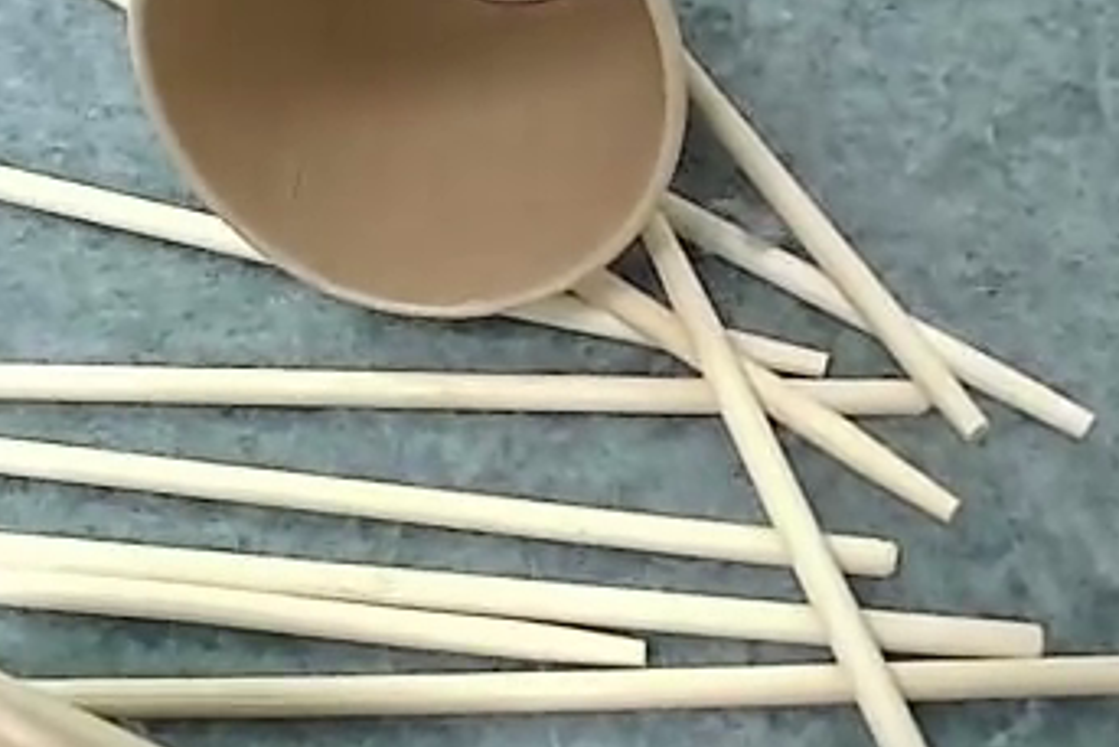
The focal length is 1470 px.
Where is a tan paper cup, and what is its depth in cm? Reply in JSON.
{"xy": [412, 60], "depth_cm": 24.9}
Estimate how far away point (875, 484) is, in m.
0.220
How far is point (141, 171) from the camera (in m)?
0.248
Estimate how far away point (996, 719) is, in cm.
20.4
